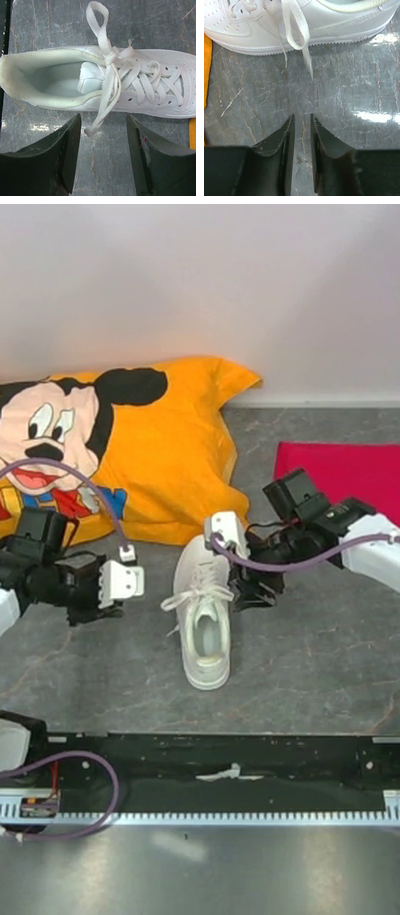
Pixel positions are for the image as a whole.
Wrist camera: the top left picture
Please find the distance between the knot seen at (112, 55) and the gripper's fingertips. (in inches) A rough figure will do. Reply in plain English.
Answer:
Looks like 2 inches.
